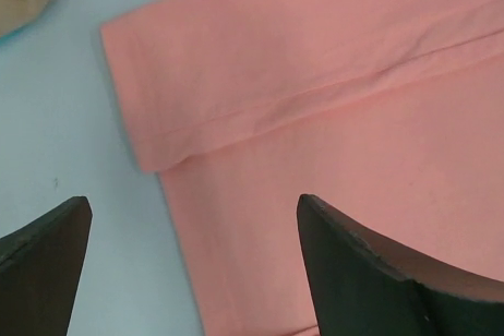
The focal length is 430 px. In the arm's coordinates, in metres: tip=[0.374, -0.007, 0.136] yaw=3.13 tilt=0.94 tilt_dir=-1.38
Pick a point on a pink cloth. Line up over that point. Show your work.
Pink cloth: at (359, 70)
Where the gripper would land: (245, 190)
Error right in the image ≈ 0.068 m
Error up in the image ≈ 0.070 m
Image right, in the arm's axes = (cos(yaw), sin(yaw)) = (cos(3.13), sin(3.13)) = (-1.000, 0.012)
Image up, in the arm's axes = (-sin(yaw), cos(yaw)) = (-0.012, -1.000)
Move = error right · image right + error up · image up = 0.068 · (-1.000, 0.012) + 0.070 · (-0.012, -1.000) = (-0.069, -0.069) m
Target = tip + move = (0.374, -0.007) + (-0.069, -0.069) = (0.305, -0.076) m
Distance to move = √((-0.069)² + (-0.069)²) = 0.098 m
Lined up before the move (within 0.02 m)? 0.098 ≥ 0.02, so no
